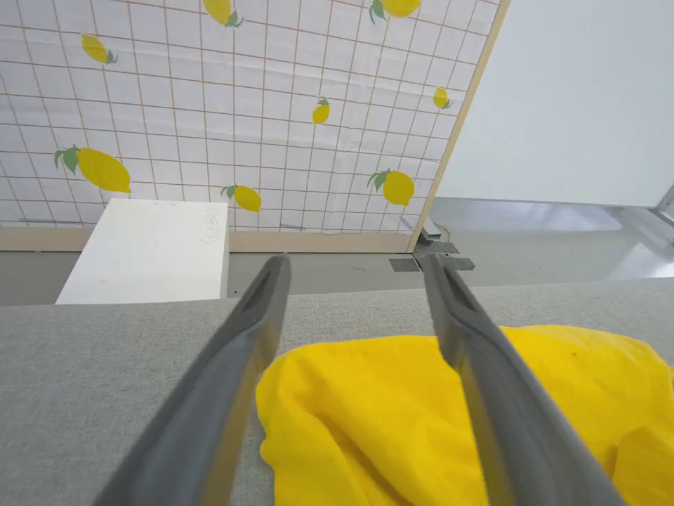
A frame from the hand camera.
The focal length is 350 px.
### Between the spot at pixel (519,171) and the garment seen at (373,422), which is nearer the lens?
garment seen at (373,422)

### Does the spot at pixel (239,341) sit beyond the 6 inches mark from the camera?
no

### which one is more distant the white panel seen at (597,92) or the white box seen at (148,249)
white panel

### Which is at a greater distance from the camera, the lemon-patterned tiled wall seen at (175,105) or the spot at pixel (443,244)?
spot at pixel (443,244)

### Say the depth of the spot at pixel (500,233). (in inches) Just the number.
43.3

